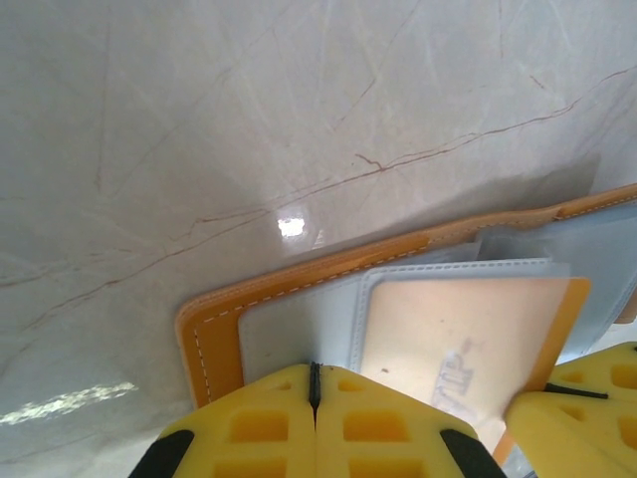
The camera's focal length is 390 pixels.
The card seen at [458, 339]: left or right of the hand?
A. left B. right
B
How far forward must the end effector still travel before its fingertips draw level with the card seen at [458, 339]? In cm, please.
1 cm
